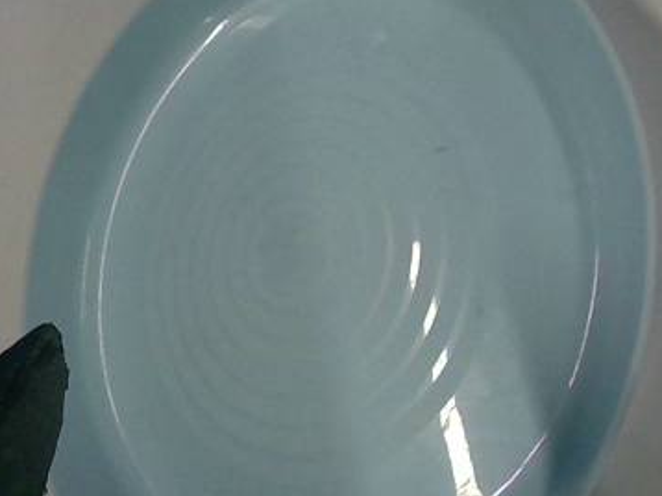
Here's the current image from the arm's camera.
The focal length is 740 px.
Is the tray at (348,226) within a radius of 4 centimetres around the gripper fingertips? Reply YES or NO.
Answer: NO.
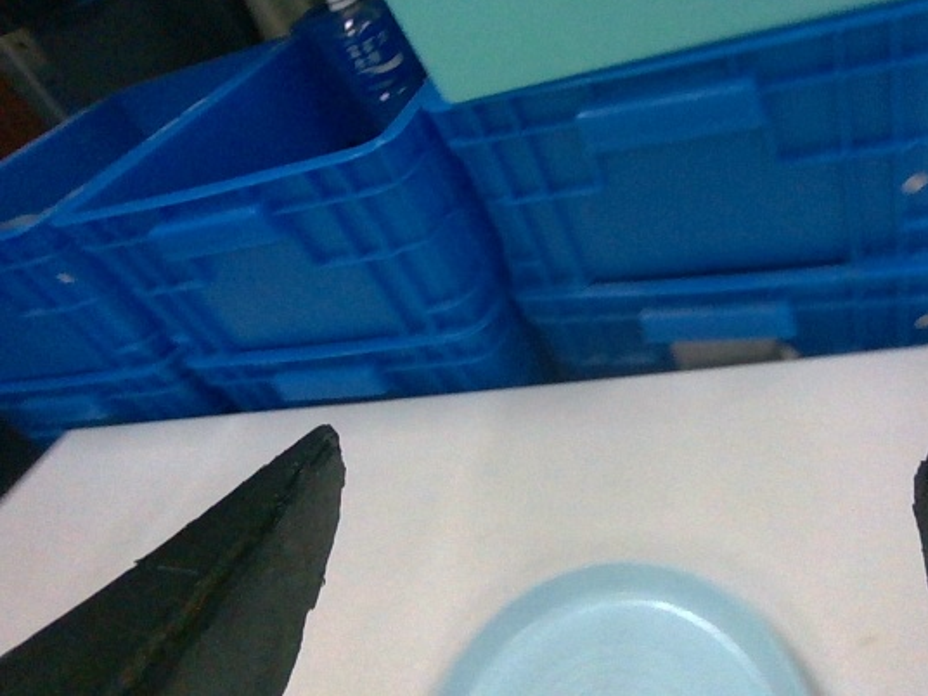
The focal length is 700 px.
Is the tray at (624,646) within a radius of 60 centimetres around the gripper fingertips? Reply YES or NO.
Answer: YES.
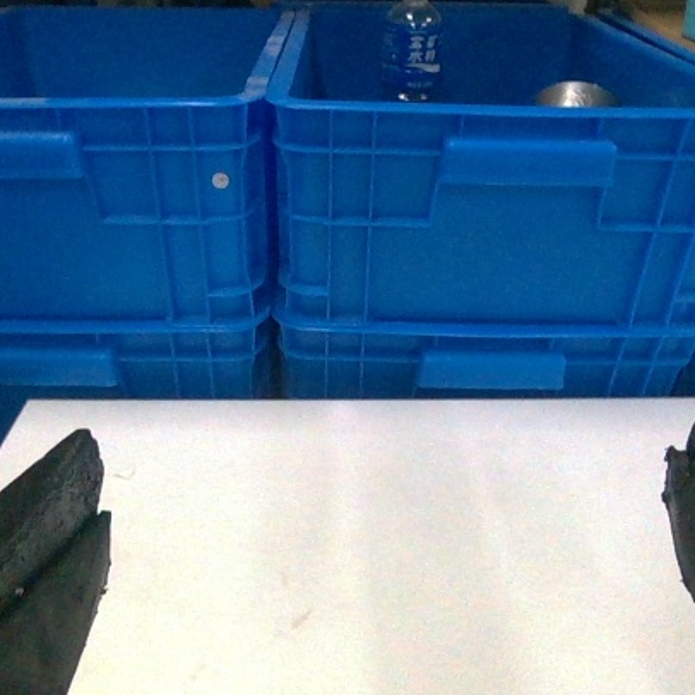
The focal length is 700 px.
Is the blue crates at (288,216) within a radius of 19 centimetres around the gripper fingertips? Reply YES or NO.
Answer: NO.
